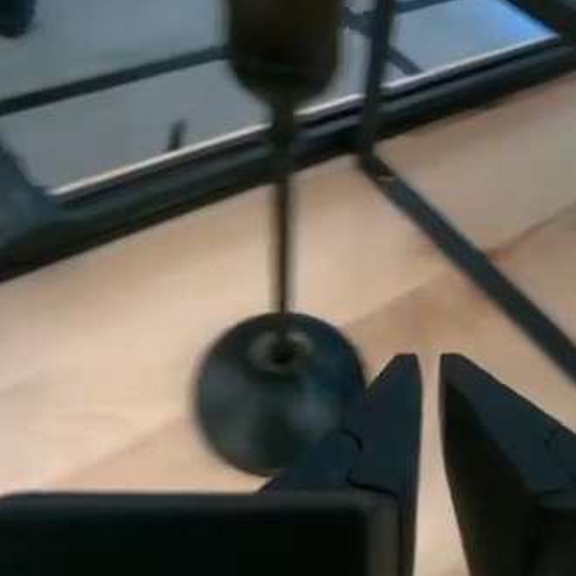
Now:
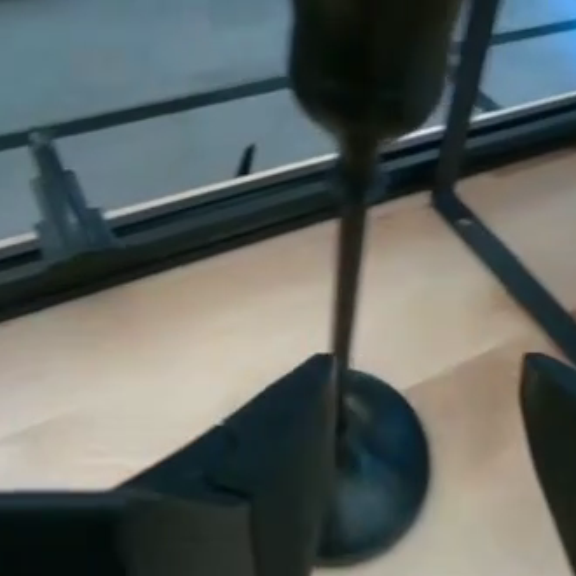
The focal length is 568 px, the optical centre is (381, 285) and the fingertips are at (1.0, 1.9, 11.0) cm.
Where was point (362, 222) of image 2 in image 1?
[290, 185]
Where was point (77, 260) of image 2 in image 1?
[31, 235]
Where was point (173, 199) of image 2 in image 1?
[115, 174]
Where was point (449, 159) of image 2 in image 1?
[368, 123]
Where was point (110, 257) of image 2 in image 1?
[61, 231]
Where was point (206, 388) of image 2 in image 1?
[163, 341]
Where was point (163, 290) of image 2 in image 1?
[112, 259]
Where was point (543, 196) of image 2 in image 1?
[455, 152]
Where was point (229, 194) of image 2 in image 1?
[166, 167]
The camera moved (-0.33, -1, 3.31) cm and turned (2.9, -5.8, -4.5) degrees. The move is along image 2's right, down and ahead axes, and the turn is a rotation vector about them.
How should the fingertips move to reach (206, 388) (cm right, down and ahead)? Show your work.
Match in image 1: (163, 341)
Lens distortion: small
With the camera's turn undone = (163, 341) rotated by (-2.9, 5.8, 4.5) degrees = (221, 353)
Shift in y = 353 - 388 = -35 px
Pixels from centre = 353 - 285 = 68 px
Depth = (focal length * move down - pixels from centre * move ahead) / shift = (568 * (-1) - 68 * 3.31) / (-35) = (-568 - 225.08) / (-35) = -793.08 / (-35) = 22.7 cm
Right of the camera = (x - centre x) * depth / focal length = (206 - 381) * 22.7 / 568 = -7.0 cm
Down from the camera = (y - centre y) * depth / focal length = (388 - 285) * 22.7 / 568 = 4.1 cm
Offset = (right, down, depth) - fingertips = (-7.0, 4.1, 22.7) - (1.0, 1.9, 11.0) = (-8.0, 2.2, 11.7) cm
If I closed now, would that point be between the fingertips? no
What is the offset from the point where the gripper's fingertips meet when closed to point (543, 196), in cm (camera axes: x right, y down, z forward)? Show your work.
Match in image 1: (455, 152)
Lens distortion: small
With the camera's turn undone = (455, 152) rotated by (-2.9, 5.8, 4.5) degrees = (523, 188)
Shift in x = 523 - 543 = -20 px
Pixels from centre = 523 - 381 = 142 px
Depth = (focal length * move right - pixels from centre * move ahead) / shift = (568 * (-0.33) - 142 * 3.31) / (-20) = (-187.44 - 470.02) / (-20) = -657.46 / (-20) = 32.9 cm
Right of the camera = (x - centre x) * depth / focal length = (543 - 381) * 32.9 / 568 = 9.4 cm
Down from the camera = (y - centre y) * depth / focal length = (196 - 285) * 32.9 / 568 = -5.2 cm
Offset = (right, down, depth) - fingertips = (9.4, -5.2, 32.9) - (1.0, 1.9, 11.0) = (8.4, -7.1, 21.9) cm
If I closed now, would that point be between the fingertips? no
